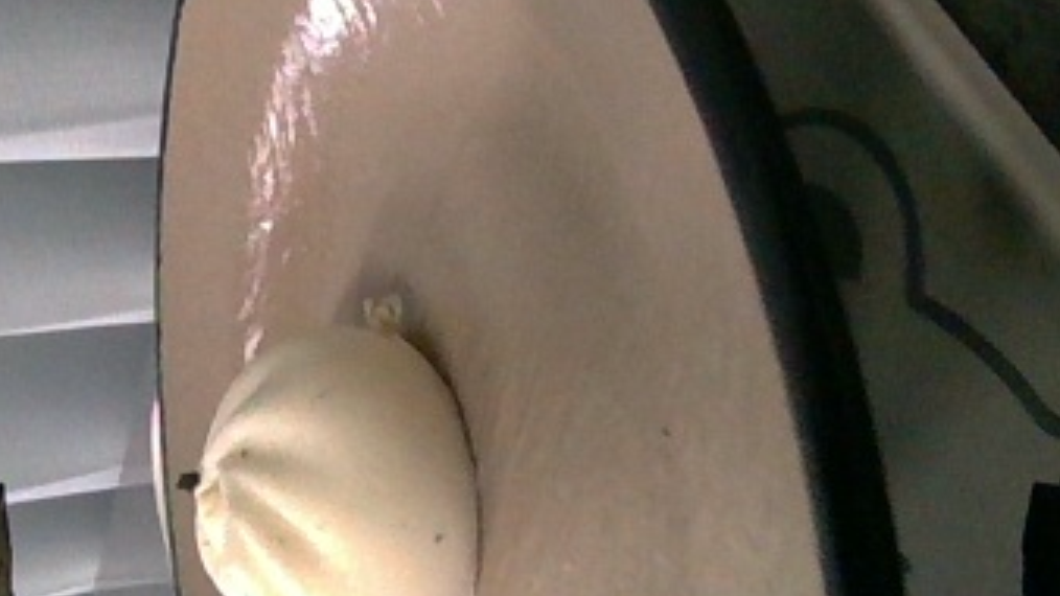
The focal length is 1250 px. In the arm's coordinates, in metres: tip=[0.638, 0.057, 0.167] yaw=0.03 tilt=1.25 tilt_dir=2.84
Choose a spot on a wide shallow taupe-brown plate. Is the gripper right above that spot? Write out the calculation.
Wide shallow taupe-brown plate: pixel (462, 89)
Going straight down, the gripper lands at: (1053, 437)
Error right in the image ≈ -0.079 m
Error up in the image ≈ 0.026 m
Image right, in the arm's axes = (cos(yaw), sin(yaw)) = (cos(0.03), sin(0.03)) = (1.000, 0.030)
Image up, in the arm's axes = (-sin(yaw), cos(yaw)) = (-0.030, 1.000)
Move = error right × image right + error up × image up = -0.079 × (1.000, 0.030) + 0.026 × (-0.030, 1.000) = (-0.080, 0.024) m
Goal = tip + move = (0.638, 0.057) + (-0.080, 0.024) = (0.558, 0.081) m
Distance to move = √((-0.080)² + 0.024²) = 0.084 m
Lined up (within 0.02 m)? 0.084 ≥ 0.02, so no
